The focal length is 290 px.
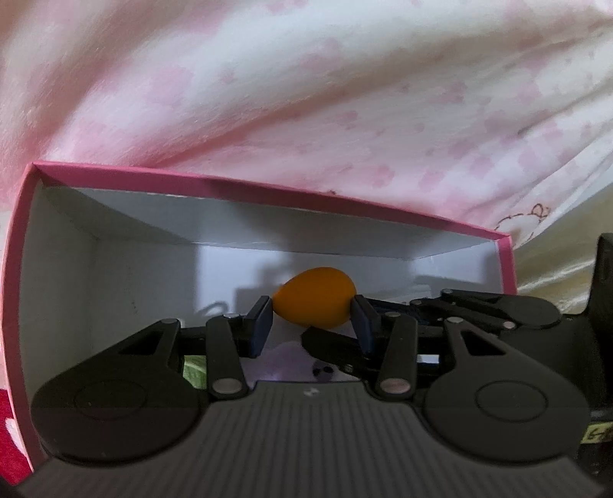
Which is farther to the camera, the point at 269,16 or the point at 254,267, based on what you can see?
the point at 254,267

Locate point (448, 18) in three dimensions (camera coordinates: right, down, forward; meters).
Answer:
(0.047, -0.077, 0.066)

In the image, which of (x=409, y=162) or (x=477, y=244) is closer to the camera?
(x=409, y=162)

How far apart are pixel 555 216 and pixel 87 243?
1.319 ft

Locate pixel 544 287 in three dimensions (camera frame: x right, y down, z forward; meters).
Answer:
(0.503, 0.086, 0.460)

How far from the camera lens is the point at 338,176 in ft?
0.466

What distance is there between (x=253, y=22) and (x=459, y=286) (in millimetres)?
219

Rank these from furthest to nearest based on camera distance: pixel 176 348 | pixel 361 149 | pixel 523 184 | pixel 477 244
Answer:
pixel 477 244, pixel 523 184, pixel 361 149, pixel 176 348

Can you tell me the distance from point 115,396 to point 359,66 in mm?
122

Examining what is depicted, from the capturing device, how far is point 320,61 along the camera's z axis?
8.1 cm

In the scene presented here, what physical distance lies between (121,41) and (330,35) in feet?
0.217

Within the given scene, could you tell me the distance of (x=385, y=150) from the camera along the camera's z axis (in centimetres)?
13.1

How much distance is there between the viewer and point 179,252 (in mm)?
166

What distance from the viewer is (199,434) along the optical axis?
0.046 m

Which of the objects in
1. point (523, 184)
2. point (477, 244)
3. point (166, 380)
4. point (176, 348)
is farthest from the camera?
point (477, 244)

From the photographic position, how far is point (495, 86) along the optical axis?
0.095 meters

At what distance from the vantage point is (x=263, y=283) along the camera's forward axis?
187 millimetres

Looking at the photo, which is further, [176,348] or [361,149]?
[361,149]

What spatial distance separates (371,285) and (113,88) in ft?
0.685

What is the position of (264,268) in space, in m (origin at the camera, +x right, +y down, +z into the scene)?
(-0.030, 0.014, 0.189)

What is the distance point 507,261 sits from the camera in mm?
172

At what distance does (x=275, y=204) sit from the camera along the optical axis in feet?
0.352
